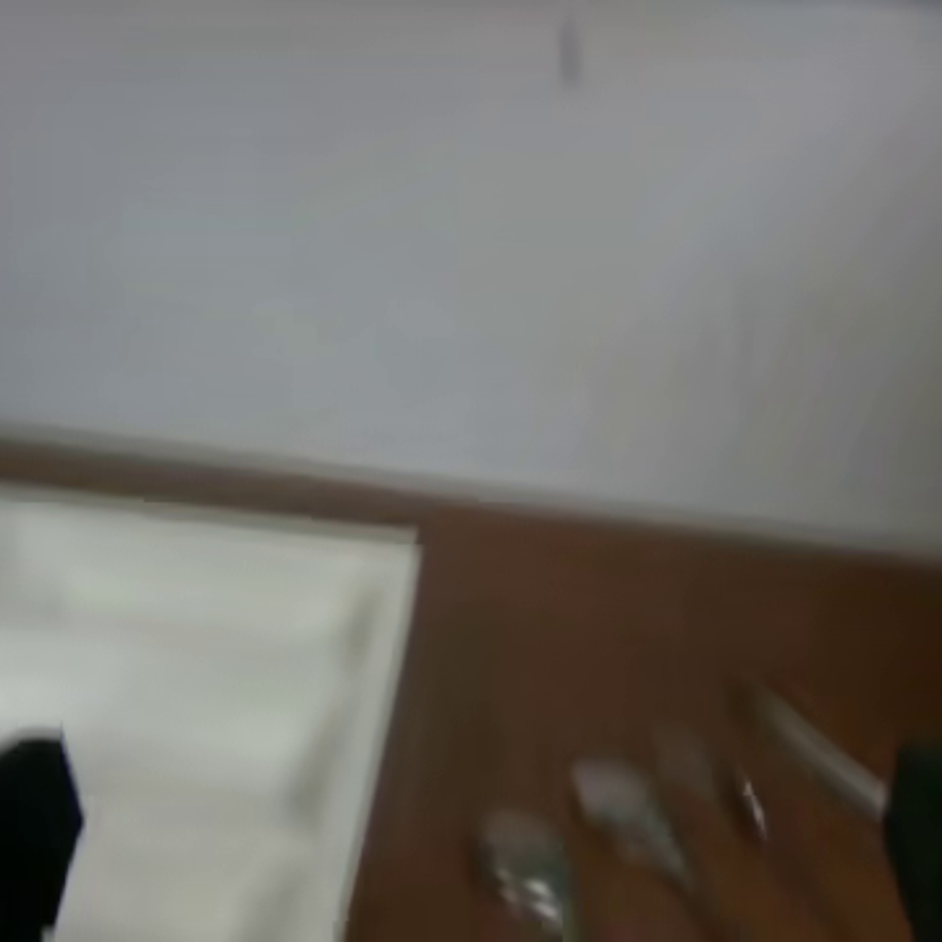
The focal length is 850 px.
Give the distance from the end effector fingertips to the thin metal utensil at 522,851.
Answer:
approx. 343 millimeters
